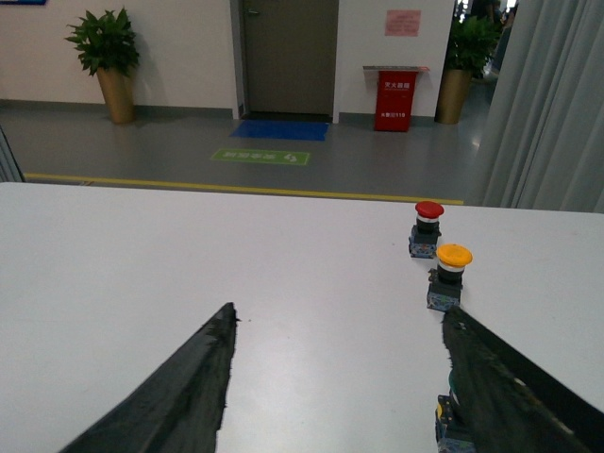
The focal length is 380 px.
From where the picture was taken, the red-capped button located at x=427, y=227 is about 501 mm away.
Along the gripper's pointing direction, the yellow button located at x=452, y=274 lies ahead of the fingertips by 251 mm.
Measured left/right from the fingertips, the yellow button located at x=452, y=274 sits 152 mm to the right.
For the fingers to line up with the red-capped button located at x=427, y=227, the hand should shift 156 mm to the right.
